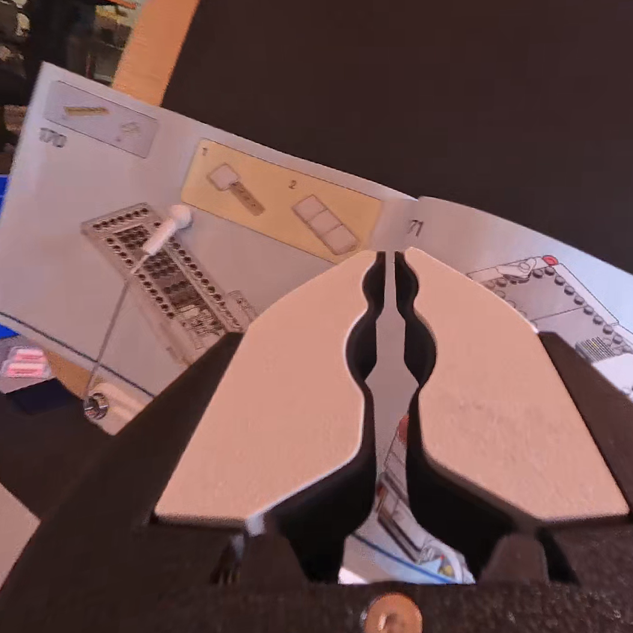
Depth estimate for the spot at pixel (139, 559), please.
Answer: 6.5 centimetres
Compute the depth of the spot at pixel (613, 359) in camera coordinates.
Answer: 15.5 centimetres
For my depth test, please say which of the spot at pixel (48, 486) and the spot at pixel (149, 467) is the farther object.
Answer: the spot at pixel (48, 486)
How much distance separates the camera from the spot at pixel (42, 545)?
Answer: 6.9 centimetres
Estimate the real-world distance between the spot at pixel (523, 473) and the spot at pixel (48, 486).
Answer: 40.1 centimetres
